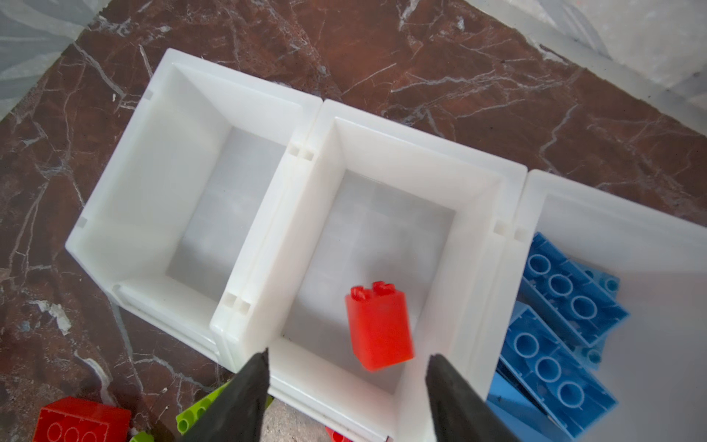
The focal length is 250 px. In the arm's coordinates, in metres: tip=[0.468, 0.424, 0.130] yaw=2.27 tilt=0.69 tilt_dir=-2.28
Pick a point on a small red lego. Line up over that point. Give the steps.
Small red lego: pixel (380, 329)
Where the gripper would land: (354, 331)
Error right in the picture: about 0.017 m
Error up in the picture: about 0.001 m
Picture right, in the arm's axes = (cos(yaw), sin(yaw)) = (cos(2.27), sin(2.27)) = (-0.644, 0.765)
Picture up, in the arm's axes = (-sin(yaw), cos(yaw)) = (-0.765, -0.644)
Move = error right * picture right + error up * picture up = 0.017 * (-0.644, 0.765) + 0.001 * (-0.765, -0.644) = (-0.012, 0.012) m
New position = tip + move = (0.468, 0.424) + (-0.012, 0.012) = (0.456, 0.436) m
Distance to move = sqrt((-0.012)^2 + 0.012^2) = 0.017 m
Lined up to begin with (within 0.02 m)? 0.017 < 0.02, so yes
